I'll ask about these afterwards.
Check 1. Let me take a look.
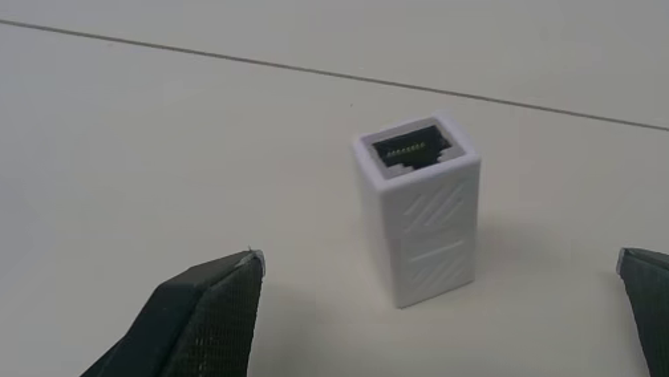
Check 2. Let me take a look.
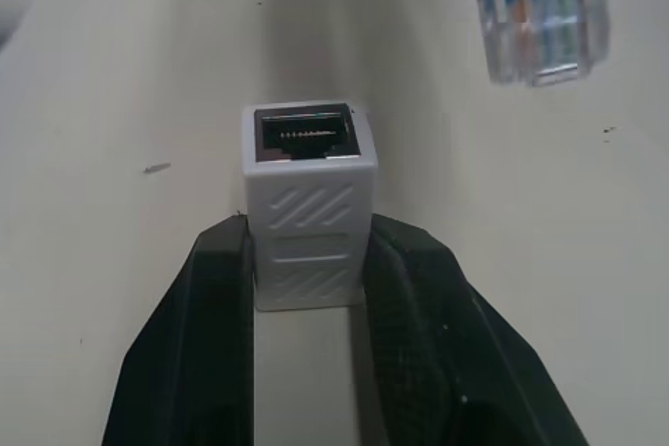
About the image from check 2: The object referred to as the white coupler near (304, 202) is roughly 3.7 centimetres long.
